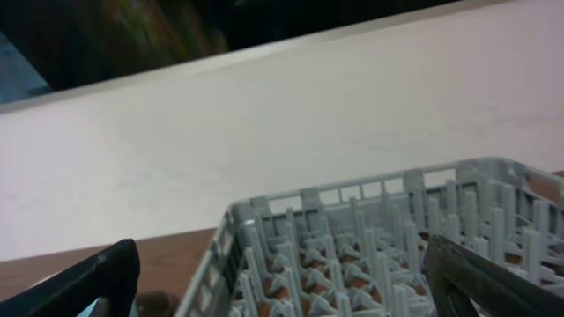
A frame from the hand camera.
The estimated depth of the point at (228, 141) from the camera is 618 mm.
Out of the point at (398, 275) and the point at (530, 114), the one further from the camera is the point at (530, 114).
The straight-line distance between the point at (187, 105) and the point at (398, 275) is 498 mm.
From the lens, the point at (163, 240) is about 663 mm away.
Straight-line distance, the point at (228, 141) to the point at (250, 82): 134 mm.
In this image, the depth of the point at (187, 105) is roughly 605 mm.
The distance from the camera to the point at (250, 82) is 584 mm.
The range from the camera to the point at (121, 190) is 666 mm.
